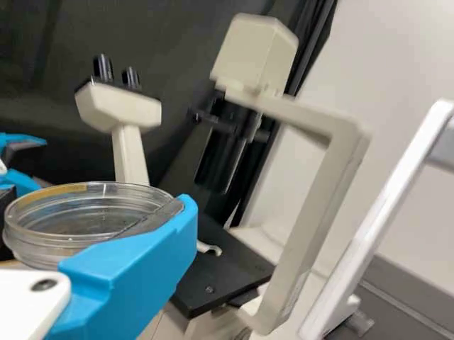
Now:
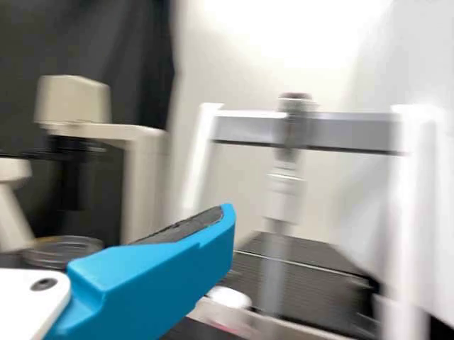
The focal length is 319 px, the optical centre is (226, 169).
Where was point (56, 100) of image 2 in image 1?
[244, 53]
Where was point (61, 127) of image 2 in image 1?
[240, 89]
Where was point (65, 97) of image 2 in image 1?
[258, 52]
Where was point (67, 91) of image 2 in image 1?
[264, 44]
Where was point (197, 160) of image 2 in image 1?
[397, 181]
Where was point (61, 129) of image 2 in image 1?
[239, 92]
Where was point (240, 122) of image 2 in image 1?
out of view
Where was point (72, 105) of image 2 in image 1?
[264, 64]
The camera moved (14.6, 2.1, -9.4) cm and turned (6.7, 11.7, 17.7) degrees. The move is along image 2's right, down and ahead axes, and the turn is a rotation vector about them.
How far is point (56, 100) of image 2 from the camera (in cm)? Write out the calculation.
Same point in image 1: (244, 53)
Lens distortion: small
Without the rotation = (244, 53) rotated by (-6.7, -11.7, -17.7) degrees = (150, 101)
Shift in x = 150 − 56 = 94 px
Pixels from centre = 150 − 226 = -76 px
Depth = (focal length × move right − pixels from centre × move ahead) / shift = (319 × 14.6 − (-76) × (-9.4)) / 94 = (4657.4 − 714.4) / 94 = 3943 / 94 = 41.9 cm
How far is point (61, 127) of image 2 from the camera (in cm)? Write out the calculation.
Same point in image 1: (240, 89)
Lens distortion: small
Without the rotation = (240, 89) rotated by (-6.7, -11.7, -17.7) degrees = (156, 136)
Shift in x = 156 − 61 = 95 px
Pixels from centre = 156 − 226 = -70 px
Depth = (focal length × move right − pixels from centre × move ahead) / shift = (319 × 14.6 − (-70) × (-9.4)) / 95 = (4657.4 − 658) / 95 = 3999.4 / 95 = 42.1 cm
